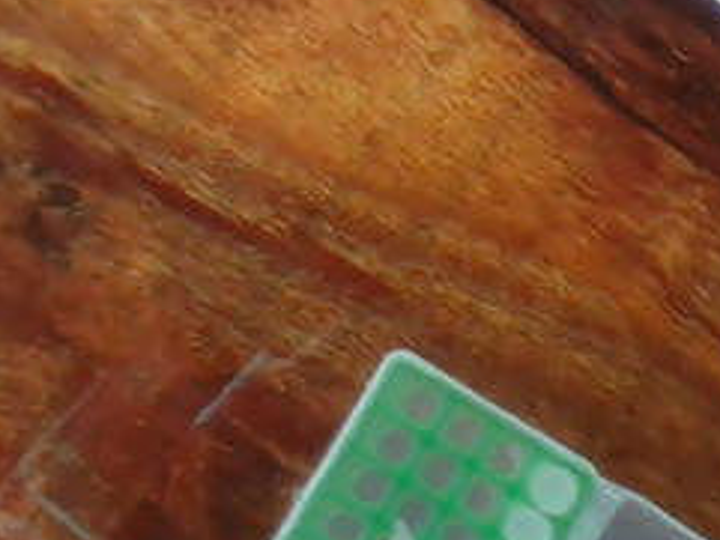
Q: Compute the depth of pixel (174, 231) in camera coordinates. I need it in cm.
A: 59.9
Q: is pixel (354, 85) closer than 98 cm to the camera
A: Yes.
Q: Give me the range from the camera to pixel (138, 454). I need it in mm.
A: 597
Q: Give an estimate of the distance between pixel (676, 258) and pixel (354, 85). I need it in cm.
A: 16.3
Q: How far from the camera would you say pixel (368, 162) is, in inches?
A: 23.5
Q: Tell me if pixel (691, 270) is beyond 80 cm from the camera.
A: No.
